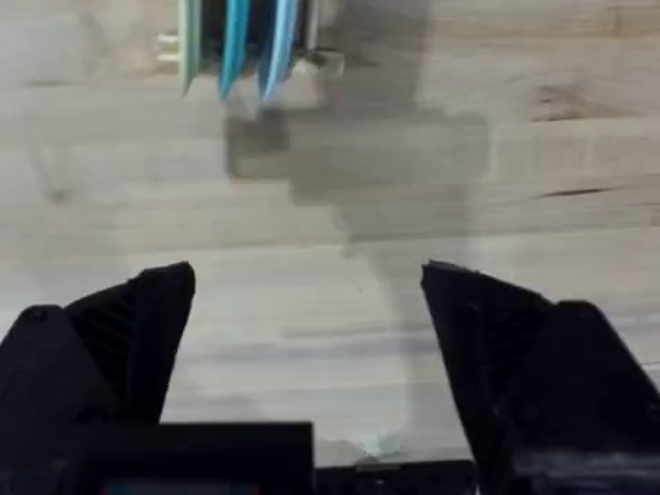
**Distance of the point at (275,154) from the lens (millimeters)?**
Roughly 380 mm from the viewpoint.

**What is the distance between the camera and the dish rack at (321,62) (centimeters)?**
The depth is 34.2 cm.

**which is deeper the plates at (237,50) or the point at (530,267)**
I'd go with the point at (530,267).

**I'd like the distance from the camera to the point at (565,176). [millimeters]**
405 mm.

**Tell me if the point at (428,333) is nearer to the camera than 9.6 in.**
no

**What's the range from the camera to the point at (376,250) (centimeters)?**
41.8 cm.

